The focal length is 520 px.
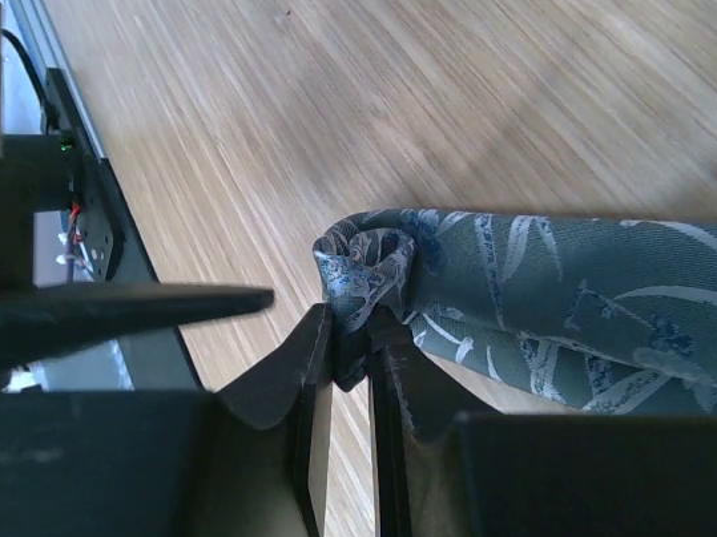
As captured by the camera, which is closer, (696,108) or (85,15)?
(696,108)

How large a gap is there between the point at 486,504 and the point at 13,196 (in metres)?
0.162

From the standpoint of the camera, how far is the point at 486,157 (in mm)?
141

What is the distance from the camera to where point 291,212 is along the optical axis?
0.707 feet

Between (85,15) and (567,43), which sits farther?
(85,15)

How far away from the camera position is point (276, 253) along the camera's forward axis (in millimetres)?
230

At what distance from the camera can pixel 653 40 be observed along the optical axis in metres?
0.106

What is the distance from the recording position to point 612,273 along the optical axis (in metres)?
0.108

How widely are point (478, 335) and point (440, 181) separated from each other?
0.152 ft

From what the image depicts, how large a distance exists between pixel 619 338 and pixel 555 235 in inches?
1.01

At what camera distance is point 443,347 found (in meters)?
0.159

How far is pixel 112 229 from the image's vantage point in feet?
1.232

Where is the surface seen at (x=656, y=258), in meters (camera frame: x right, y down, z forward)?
(0.058, -0.002, 0.101)

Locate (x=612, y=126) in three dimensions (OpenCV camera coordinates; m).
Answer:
(0.057, -0.032, 0.115)

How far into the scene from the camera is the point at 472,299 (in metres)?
0.139

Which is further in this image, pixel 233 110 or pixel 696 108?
pixel 233 110

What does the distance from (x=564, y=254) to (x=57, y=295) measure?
0.397 ft

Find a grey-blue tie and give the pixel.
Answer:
[572,309]
